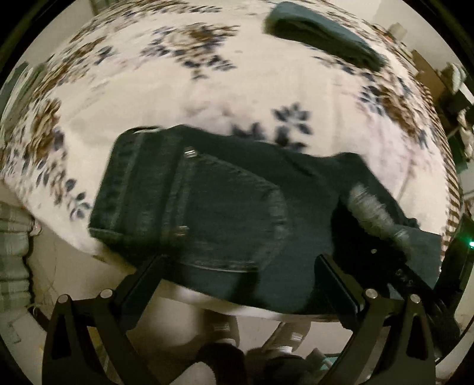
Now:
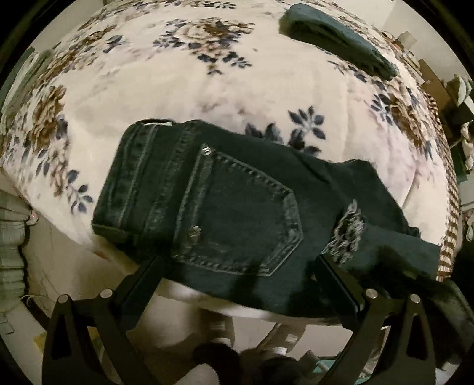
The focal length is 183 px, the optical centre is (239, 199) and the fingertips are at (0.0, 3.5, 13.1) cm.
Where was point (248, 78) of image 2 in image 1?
[232, 80]
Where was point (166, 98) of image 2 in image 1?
[153, 106]
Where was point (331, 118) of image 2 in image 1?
[317, 114]
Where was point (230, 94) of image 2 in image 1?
[214, 97]
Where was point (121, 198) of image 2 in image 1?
[113, 202]
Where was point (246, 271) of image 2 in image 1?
[234, 268]
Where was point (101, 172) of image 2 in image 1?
[96, 180]
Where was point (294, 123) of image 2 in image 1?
[278, 120]
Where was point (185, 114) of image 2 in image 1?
[171, 120]
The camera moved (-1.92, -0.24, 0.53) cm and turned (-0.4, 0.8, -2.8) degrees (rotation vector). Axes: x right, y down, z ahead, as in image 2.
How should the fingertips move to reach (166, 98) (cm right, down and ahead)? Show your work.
Match in image 1: (153, 106)
Lens distortion: too large to triangulate
Depth ≈ 21.7 cm
Right of the camera ≈ -10.5 cm
Down from the camera ≈ -14.5 cm
Offset = (right, down, depth) - fingertips = (-10.5, -14.5, 21.7) - (0.0, 3.5, 13.1) = (-10.5, -18.0, 8.6) cm
Is that point where the fingertips would close? no
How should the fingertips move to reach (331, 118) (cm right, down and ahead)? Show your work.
Match in image 1: (317, 114)
Lens distortion: too large to triangulate
Depth ≈ 23.5 cm
Right of the camera ≈ 14.3 cm
Down from the camera ≈ -12.5 cm
Offset = (right, down, depth) - fingertips = (14.3, -12.5, 23.5) - (0.0, 3.5, 13.1) = (14.3, -16.0, 10.4) cm
Is that point where the fingertips would close? no
